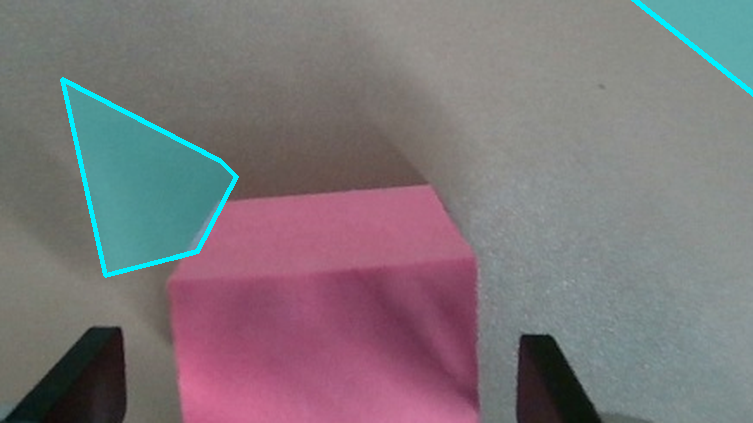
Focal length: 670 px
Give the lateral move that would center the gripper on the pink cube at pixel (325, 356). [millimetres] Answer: 3 millimeters right
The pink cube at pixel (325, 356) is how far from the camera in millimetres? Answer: roughly 129 millimeters
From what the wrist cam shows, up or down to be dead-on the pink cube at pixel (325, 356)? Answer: up
